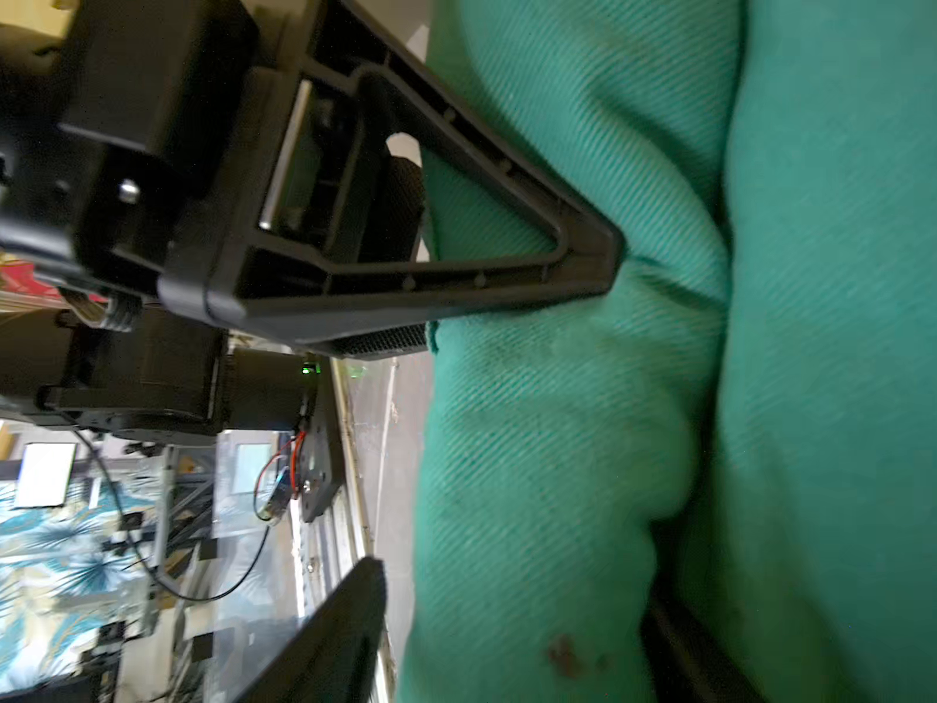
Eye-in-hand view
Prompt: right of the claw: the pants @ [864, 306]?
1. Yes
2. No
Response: 1

